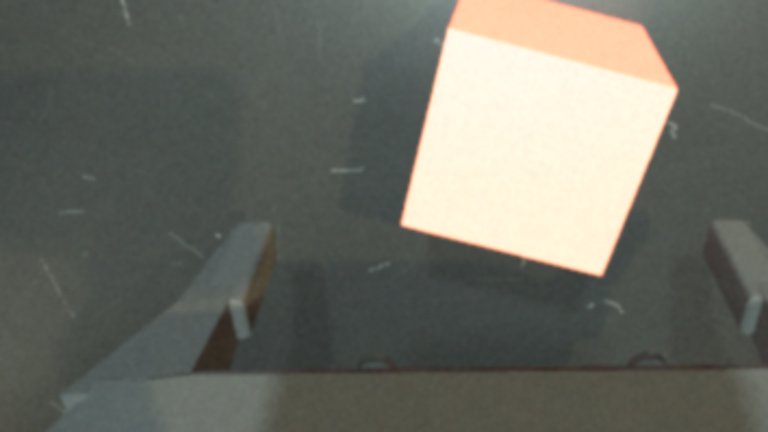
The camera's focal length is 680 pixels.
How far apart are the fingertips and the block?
About 3.1 centimeters.
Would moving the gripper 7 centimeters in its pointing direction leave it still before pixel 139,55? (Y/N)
N
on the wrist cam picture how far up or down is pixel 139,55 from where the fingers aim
Pixel 139,55 is 2.4 centimeters up.
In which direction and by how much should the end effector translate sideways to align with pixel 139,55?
Probably 8.0 centimeters to the left.
